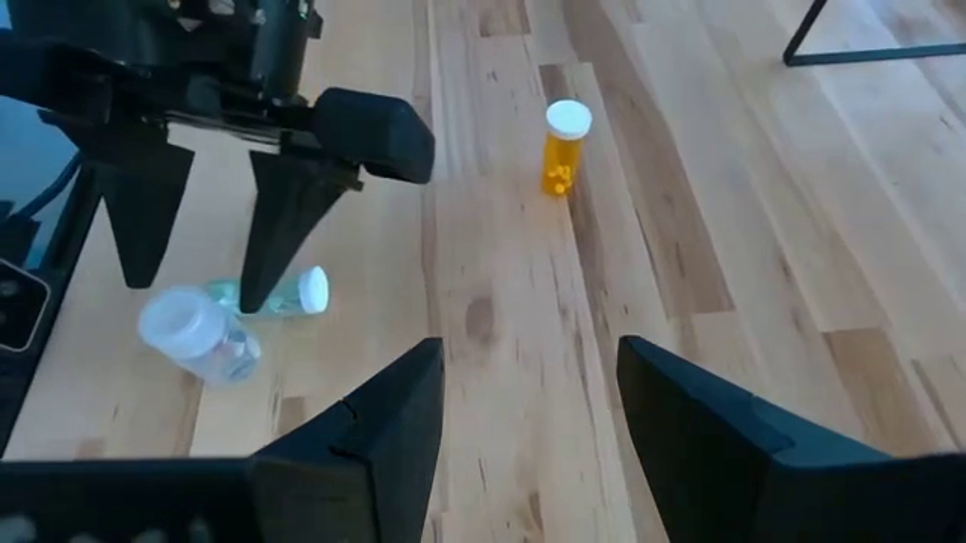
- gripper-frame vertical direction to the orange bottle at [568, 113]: up
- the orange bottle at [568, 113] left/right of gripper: right
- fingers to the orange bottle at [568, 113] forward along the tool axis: 20.2 cm
